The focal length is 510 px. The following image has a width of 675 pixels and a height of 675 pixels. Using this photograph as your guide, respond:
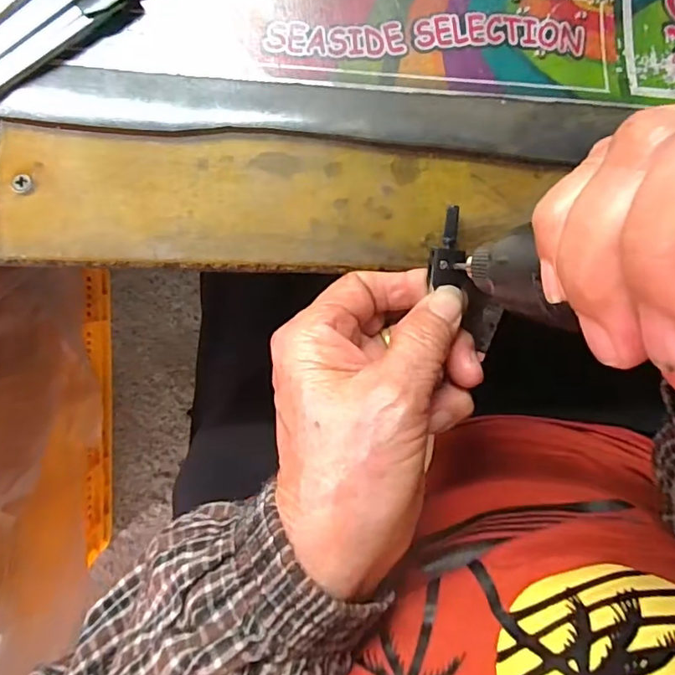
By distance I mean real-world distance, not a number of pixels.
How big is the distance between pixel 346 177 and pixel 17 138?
0.139 meters

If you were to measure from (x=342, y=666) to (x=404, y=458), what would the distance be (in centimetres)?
8.1

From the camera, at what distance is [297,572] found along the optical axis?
17.8 cm

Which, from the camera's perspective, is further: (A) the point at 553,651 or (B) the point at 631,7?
(B) the point at 631,7

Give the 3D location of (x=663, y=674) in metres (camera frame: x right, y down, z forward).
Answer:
(0.097, 0.096, 0.178)

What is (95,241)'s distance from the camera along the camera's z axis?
0.677ft

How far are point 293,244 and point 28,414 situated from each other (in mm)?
414

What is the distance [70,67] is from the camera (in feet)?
0.652

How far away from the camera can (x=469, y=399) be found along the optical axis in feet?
0.712

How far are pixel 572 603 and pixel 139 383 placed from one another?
29.83 inches

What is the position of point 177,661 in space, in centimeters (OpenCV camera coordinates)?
(-4.9, 9.5, 17.7)

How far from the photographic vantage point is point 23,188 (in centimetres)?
20.2

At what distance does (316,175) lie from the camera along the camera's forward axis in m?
0.214

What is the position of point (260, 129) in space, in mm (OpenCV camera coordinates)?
(-34, -91, 207)

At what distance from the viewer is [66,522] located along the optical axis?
2.054ft

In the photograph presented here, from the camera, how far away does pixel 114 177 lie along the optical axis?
0.674 feet

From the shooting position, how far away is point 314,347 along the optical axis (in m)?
0.195

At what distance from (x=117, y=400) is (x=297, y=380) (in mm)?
747

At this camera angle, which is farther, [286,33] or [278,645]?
[286,33]

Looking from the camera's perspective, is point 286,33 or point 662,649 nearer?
point 662,649

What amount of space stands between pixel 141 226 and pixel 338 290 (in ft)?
0.286
